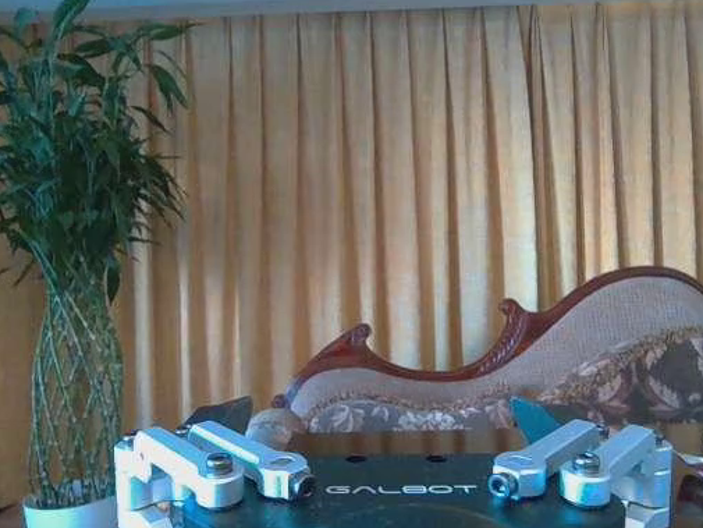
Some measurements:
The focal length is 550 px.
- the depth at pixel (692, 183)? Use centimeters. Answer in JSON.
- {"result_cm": 259.8}
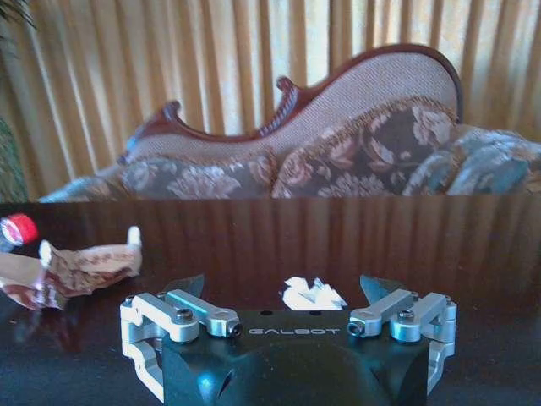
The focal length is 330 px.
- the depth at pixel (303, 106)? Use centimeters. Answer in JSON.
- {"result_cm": 158.8}
